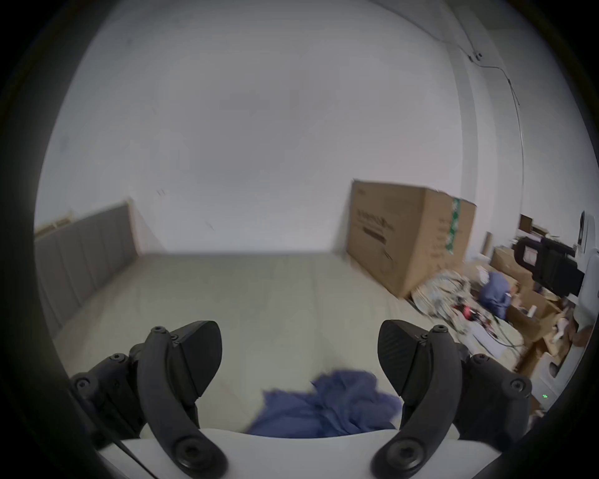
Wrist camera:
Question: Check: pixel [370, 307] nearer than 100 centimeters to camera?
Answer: Yes.

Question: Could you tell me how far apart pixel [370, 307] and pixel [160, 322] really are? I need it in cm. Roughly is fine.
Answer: Roughly 80 centimeters.

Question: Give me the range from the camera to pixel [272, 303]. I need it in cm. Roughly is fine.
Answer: Roughly 65 centimeters.

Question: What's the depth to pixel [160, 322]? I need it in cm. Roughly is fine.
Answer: Roughly 44 centimeters.

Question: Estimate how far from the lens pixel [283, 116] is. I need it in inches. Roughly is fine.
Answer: Roughly 35 inches.

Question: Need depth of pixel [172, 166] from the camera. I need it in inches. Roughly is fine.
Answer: Roughly 33 inches.

